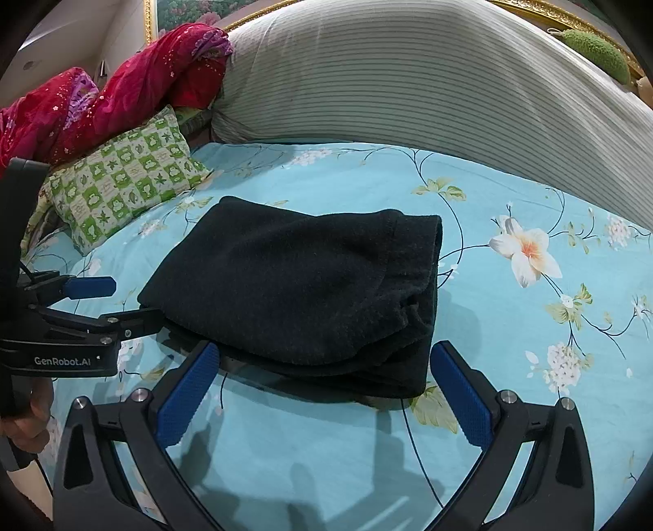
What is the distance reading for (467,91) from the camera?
0.266m

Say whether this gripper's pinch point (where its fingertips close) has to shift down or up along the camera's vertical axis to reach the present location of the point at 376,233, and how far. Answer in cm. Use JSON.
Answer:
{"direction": "up", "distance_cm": 6.2}

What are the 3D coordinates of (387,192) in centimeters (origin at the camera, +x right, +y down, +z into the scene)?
(8.3, -10.3, 31.3)

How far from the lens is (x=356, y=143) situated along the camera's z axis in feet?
1.311

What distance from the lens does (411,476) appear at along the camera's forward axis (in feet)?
0.354

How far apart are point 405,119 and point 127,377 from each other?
518mm

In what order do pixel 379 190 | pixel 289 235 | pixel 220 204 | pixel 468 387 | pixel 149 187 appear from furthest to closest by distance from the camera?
pixel 149 187 → pixel 379 190 → pixel 220 204 → pixel 289 235 → pixel 468 387

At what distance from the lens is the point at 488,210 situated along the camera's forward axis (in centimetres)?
26.9

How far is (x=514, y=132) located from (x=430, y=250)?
13.20 inches

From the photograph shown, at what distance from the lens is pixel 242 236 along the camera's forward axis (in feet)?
0.778

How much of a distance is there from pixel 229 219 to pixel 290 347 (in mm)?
166

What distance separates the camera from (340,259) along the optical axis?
0.572 ft

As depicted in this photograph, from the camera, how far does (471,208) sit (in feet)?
0.904

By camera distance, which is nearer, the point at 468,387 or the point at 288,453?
the point at 468,387

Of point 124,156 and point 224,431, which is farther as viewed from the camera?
point 124,156

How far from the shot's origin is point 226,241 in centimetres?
23.4

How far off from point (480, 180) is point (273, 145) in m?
0.416

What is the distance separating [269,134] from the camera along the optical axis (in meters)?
0.505

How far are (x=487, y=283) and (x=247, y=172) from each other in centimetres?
43.0

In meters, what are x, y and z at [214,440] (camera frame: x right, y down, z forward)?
(-0.075, 0.116, 0.131)

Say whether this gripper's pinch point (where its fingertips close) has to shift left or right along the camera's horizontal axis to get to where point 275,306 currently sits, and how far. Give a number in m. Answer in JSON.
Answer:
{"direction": "left", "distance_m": 0.034}

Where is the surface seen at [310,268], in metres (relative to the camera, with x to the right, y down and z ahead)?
(-0.010, -0.002, 0.182)

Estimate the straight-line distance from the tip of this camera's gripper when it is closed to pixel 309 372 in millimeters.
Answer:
26

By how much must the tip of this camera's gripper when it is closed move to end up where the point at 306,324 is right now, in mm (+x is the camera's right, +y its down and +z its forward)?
(-12, -4, 21)

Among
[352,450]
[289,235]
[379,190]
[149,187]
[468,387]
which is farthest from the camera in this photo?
[149,187]

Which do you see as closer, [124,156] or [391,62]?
[391,62]

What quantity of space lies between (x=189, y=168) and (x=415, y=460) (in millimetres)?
595
